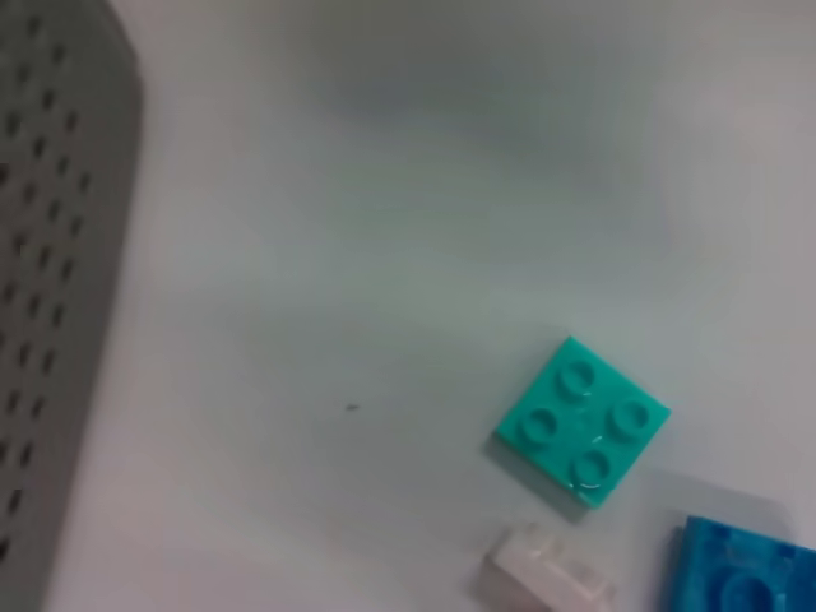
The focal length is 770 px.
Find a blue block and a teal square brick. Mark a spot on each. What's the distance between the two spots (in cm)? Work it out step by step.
Blue block: pixel (732, 570), depth: about 18.3 cm
Teal square brick: pixel (584, 421), depth: about 19.0 cm
Gap across the image: about 4.7 cm
Depth gap = 19.0 - 18.3 = 0.7 cm
Straight-line distance = sqrt(gap across the image^2 + depth gap^2) = sqrt(4.7^2 + 0.7^2) = 4.8 cm
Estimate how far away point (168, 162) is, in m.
0.22
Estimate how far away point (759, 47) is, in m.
0.22
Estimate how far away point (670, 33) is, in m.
0.22
